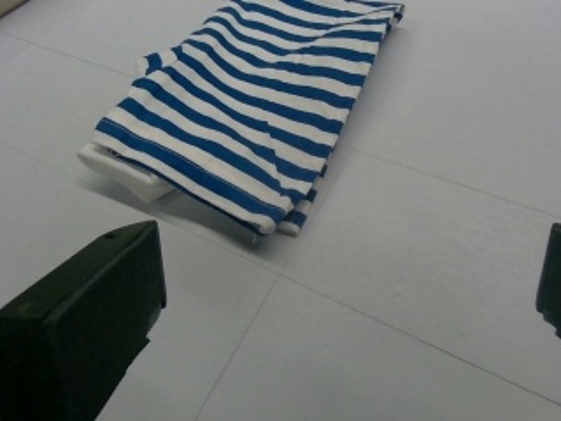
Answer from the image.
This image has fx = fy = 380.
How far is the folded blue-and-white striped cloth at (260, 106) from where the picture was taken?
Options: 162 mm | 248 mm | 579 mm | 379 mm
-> 248 mm
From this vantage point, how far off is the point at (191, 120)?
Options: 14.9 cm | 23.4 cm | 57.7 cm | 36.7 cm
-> 23.4 cm
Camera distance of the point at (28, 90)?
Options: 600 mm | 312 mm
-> 312 mm
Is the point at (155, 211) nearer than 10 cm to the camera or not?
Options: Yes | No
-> No
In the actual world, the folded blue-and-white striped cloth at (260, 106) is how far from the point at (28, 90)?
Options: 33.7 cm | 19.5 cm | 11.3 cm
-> 19.5 cm
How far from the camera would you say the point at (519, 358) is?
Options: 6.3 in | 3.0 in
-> 6.3 in
